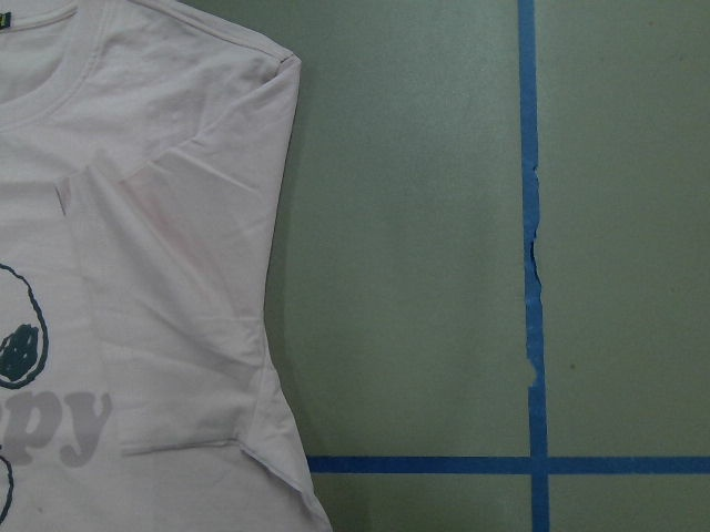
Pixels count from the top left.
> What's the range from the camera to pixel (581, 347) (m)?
Roughly 0.299 metres
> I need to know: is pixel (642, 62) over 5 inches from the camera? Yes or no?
Yes
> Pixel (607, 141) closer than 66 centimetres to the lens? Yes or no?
Yes
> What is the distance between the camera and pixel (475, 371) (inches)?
Roughly 11.9 inches
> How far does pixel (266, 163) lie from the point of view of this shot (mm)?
Roughly 320 millimetres
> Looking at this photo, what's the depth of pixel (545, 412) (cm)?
Roughly 29.7 centimetres
